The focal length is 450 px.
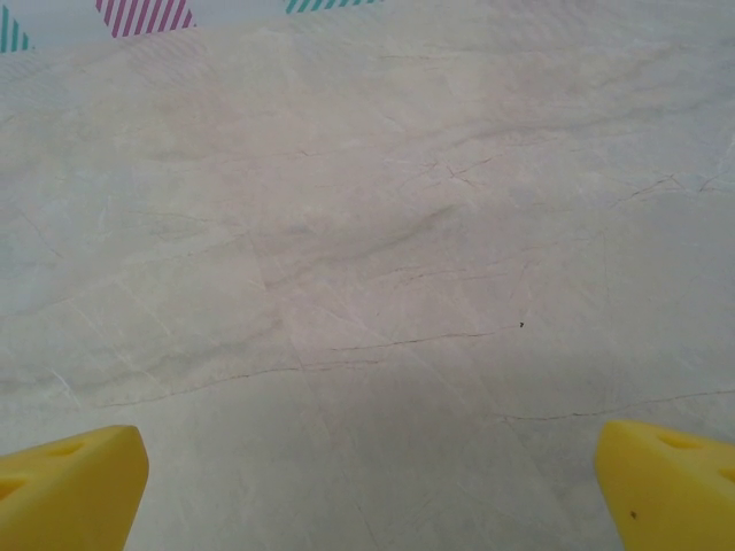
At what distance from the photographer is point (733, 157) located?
0.207 metres

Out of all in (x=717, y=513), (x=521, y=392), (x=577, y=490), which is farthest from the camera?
(x=521, y=392)

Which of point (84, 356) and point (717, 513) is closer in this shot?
point (717, 513)

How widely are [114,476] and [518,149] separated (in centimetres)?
22.3

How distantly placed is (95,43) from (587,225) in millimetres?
449

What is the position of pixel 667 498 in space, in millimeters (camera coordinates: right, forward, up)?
(50, 73, -36)

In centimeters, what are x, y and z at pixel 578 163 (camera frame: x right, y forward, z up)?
(10.7, 22.1, 5.6)

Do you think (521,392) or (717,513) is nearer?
(717,513)

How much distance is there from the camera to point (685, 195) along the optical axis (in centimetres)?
19.9

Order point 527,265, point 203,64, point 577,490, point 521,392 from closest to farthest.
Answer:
point 577,490 → point 521,392 → point 527,265 → point 203,64

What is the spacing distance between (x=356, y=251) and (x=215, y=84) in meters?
0.204

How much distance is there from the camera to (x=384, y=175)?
23.7cm

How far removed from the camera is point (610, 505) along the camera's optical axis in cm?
9.0

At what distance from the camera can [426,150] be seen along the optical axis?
0.802ft

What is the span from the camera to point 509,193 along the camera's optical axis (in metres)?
0.216

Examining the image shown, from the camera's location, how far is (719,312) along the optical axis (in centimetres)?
16.4

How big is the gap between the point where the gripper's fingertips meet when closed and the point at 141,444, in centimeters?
4.7

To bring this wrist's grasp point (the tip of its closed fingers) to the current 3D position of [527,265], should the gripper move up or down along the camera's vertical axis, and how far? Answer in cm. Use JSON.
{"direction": "up", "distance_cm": 4.0}

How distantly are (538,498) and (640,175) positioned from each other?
0.514 feet

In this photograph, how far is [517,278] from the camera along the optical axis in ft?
0.610

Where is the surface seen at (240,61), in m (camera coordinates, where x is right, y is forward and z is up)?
(-0.093, 0.343, 0.165)

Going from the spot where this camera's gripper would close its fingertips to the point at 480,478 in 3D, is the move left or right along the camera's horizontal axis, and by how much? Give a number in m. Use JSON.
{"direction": "right", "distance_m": 0.036}

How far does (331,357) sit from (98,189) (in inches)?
7.62

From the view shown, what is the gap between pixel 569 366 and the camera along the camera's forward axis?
160mm

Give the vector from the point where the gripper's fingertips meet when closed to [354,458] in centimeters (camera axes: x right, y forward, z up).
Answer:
(-0.4, 6.0, -2.7)

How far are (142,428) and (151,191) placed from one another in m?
0.146

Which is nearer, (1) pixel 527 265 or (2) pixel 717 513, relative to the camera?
(2) pixel 717 513
